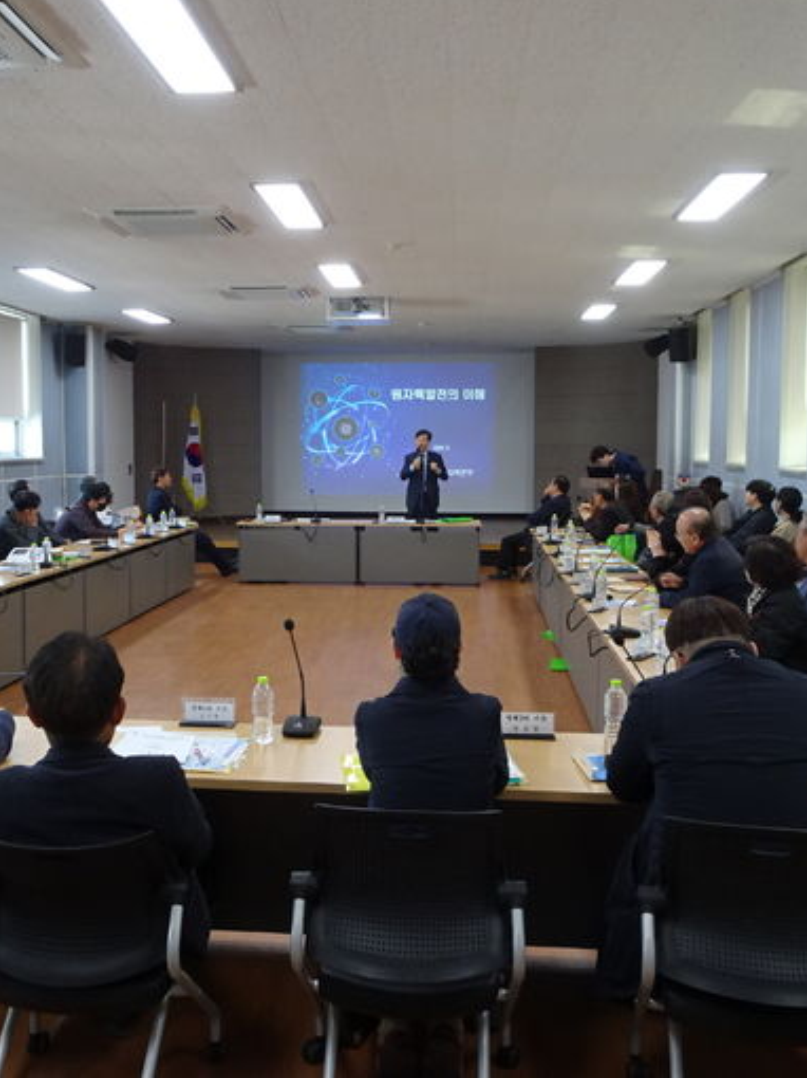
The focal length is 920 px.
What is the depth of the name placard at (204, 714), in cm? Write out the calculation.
Opposite edges: (181, 712), (236, 713)
Actual span across the view ≈ 17.0 cm
Apparent span = √((236 - 181)² + (713 - 712)²) = 55 px
Distance = focal length × actual span / apparent span = 920 × 17.0 / 55 = 284.4 cm
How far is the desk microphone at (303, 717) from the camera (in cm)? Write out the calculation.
Opposite edges: (294, 619), (293, 739)
Actual span across the view ≈ 35.6 cm
Apparent span = √((294 - 293)² + (739 - 619)²) = 120 px
Distance = focal length × actual span / apparent span = 920 × 35.6 / 120 = 272.9 cm
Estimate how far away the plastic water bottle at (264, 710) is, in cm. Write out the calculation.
Opposite edges: (263, 675), (263, 745)
Actual span across the view ≈ 20.5 cm
Apparent span = 745 - 675 = 70 px
Distance = focal length × actual span / apparent span = 920 × 20.5 / 70 = 269.4 cm
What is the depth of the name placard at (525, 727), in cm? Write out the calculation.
Opposite edges: (501, 725), (555, 726)
Actual span across the view ≈ 16.1 cm
Apparent span = √((555 - 501)² + (726 - 725)²) = 54 px
Distance = focal length × actual span / apparent span = 920 × 16.1 / 54 = 274.3 cm
